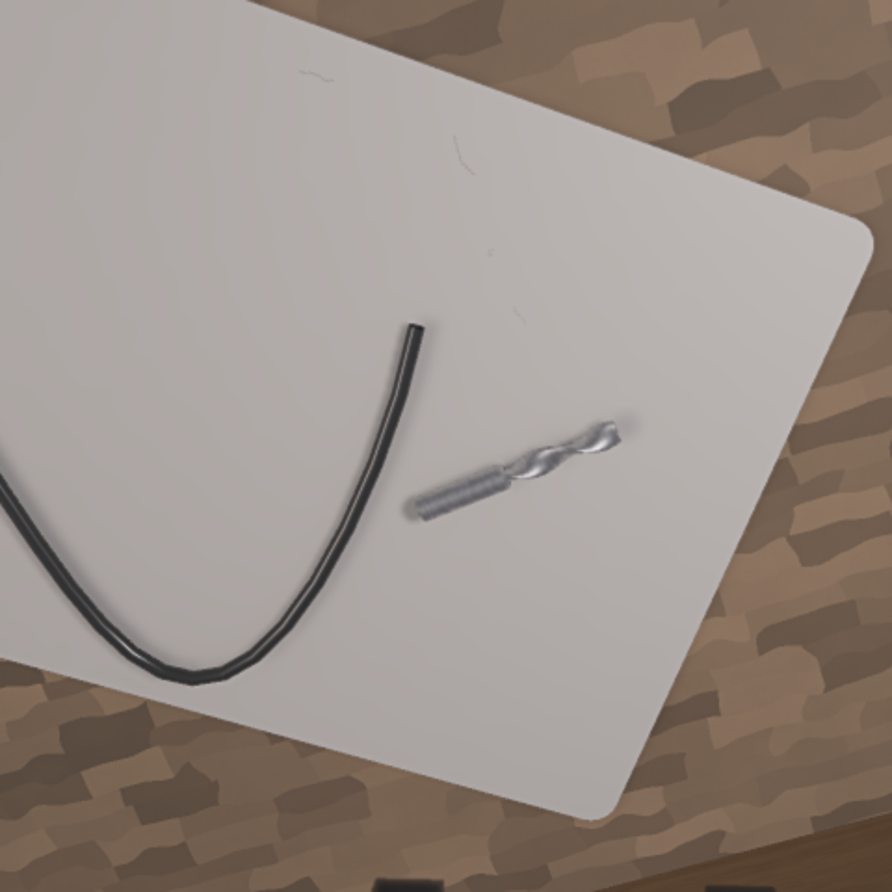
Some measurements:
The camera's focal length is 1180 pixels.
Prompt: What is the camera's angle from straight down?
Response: approximately 21°

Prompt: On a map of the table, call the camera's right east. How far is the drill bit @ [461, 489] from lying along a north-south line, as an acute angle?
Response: approximately 63°

